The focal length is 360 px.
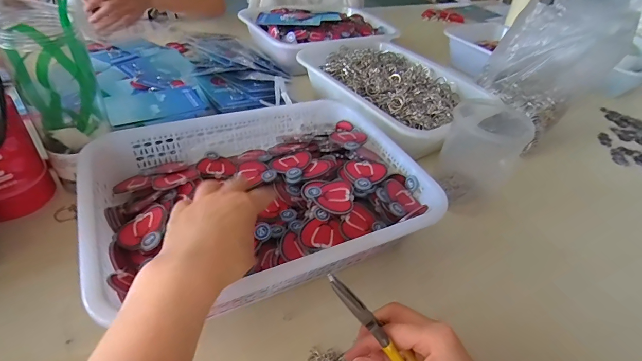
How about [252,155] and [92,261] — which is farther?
[252,155]

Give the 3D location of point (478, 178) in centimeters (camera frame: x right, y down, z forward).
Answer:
(23.3, -0.4, 52.8)

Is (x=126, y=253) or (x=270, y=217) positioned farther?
(x=270, y=217)

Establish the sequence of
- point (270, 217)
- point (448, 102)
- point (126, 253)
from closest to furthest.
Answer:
point (126, 253) → point (270, 217) → point (448, 102)

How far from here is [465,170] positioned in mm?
537

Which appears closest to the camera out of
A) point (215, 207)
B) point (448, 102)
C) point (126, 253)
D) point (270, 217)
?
point (215, 207)

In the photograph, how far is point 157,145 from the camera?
1.478 ft

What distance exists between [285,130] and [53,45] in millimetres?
279

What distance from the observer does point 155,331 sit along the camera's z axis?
0.603ft

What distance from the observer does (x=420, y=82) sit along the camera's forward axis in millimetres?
665

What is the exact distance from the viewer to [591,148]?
26.66 inches

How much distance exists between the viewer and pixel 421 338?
25.5 centimetres

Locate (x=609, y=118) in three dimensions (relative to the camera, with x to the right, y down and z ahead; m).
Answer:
(0.637, -0.137, 0.782)

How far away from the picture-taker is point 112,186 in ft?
1.35

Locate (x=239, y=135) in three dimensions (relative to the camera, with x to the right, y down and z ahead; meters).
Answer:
(-0.113, -0.062, 0.495)

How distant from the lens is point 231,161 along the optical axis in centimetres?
46.5

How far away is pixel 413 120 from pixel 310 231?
1.044ft

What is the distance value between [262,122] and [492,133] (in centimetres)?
31.7

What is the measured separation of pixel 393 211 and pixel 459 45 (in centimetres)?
64.0

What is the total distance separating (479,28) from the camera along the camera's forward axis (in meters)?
1.01

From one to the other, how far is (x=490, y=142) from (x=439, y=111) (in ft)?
0.42

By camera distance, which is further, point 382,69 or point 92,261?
point 382,69

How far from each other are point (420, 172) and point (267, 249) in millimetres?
201
